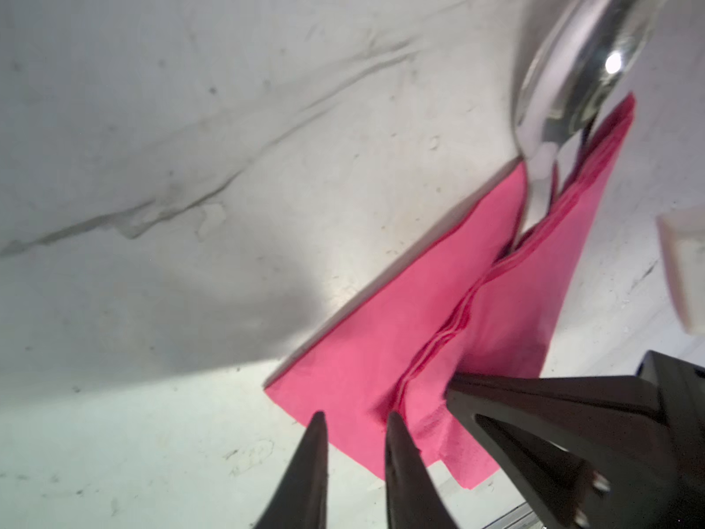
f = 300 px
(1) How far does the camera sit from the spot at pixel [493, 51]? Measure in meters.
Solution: 0.098 m
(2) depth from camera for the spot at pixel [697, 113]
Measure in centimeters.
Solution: 16.5 cm
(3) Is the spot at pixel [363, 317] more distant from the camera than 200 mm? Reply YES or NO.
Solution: NO
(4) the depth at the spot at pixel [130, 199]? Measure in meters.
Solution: 0.075 m
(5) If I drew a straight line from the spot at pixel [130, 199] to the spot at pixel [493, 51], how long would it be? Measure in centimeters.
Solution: 11.7 cm
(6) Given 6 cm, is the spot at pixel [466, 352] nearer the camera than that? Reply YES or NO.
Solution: NO
